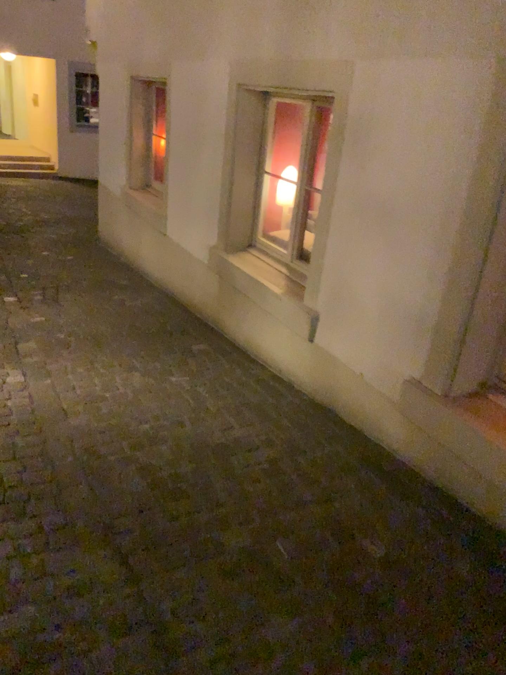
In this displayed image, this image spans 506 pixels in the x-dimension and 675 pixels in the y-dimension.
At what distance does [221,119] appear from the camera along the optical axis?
142 inches

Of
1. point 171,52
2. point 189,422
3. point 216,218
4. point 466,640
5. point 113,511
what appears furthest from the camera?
point 171,52

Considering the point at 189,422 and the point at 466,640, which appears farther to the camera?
the point at 189,422

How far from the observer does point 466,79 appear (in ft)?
6.26

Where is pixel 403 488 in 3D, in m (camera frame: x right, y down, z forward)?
(0.58, 0.61, 2.17)

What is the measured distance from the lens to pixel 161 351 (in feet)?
11.5

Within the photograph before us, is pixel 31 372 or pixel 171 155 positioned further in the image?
pixel 171 155

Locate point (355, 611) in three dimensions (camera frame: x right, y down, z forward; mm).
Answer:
(294, 799, 1594)

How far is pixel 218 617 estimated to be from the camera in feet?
5.15

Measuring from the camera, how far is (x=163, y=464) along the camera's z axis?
230cm

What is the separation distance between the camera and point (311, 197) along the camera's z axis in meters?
3.24

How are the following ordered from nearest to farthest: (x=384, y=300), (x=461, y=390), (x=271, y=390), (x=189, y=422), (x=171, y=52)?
(x=461, y=390), (x=384, y=300), (x=189, y=422), (x=271, y=390), (x=171, y=52)

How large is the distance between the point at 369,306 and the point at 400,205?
0.47 metres

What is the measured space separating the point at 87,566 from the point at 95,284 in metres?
3.48

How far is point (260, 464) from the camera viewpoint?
91.0 inches

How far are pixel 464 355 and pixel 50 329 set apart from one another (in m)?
2.76

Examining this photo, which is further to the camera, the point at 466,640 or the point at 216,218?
the point at 216,218

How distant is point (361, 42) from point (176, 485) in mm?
1972

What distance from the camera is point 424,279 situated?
7.15 ft

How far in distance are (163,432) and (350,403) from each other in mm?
882

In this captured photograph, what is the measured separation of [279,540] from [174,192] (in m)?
3.28

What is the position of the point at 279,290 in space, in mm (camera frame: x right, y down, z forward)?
(151, -221, 3105)

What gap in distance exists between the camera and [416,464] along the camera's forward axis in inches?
90.3
